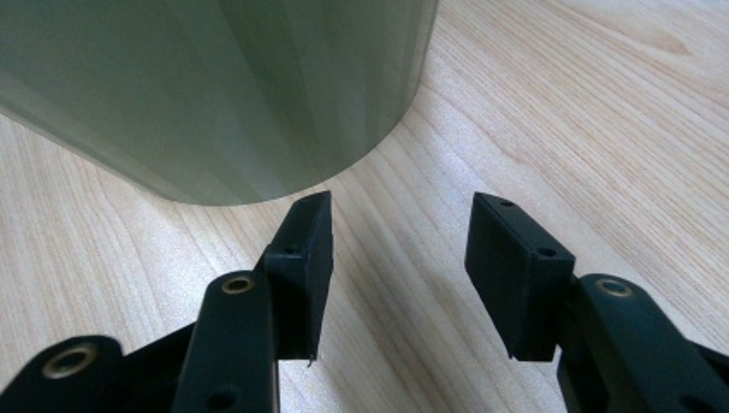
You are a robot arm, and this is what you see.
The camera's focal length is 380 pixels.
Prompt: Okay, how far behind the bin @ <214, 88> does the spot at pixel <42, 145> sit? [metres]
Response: About 0.074 meters.

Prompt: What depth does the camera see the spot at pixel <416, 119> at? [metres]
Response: About 0.155 meters.

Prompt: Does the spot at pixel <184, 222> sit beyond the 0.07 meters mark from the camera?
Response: Yes.

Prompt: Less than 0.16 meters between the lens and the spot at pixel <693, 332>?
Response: Yes.

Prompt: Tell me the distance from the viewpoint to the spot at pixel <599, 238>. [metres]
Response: About 0.130 meters.

